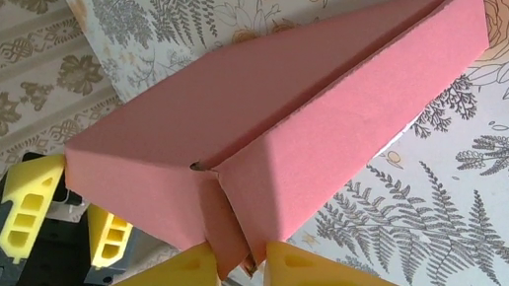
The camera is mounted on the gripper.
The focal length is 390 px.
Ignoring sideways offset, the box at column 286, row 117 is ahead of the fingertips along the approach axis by 23 mm.
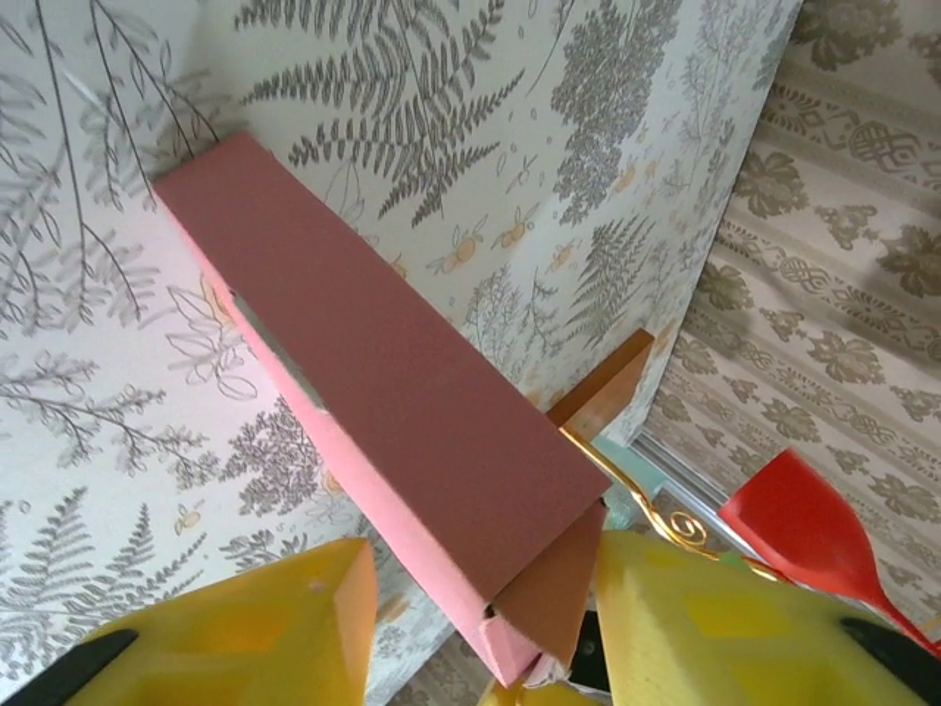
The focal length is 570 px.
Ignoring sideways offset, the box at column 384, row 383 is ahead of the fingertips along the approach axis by 20 mm.
